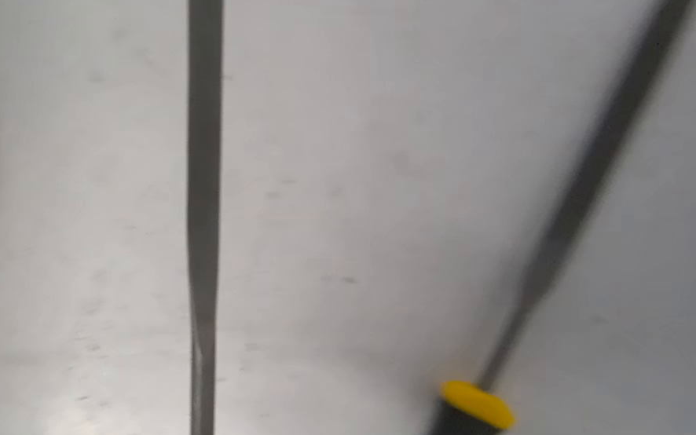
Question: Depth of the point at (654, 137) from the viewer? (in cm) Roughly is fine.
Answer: Somewhere near 15cm.

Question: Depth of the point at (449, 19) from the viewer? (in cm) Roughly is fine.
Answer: Somewhere near 16cm.

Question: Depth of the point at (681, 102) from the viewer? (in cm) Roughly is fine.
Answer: Somewhere near 15cm.

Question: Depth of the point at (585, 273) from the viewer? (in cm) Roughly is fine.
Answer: Somewhere near 15cm.

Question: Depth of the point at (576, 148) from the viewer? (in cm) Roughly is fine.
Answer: Somewhere near 15cm.

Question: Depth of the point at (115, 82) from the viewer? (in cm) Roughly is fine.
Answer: Somewhere near 16cm.

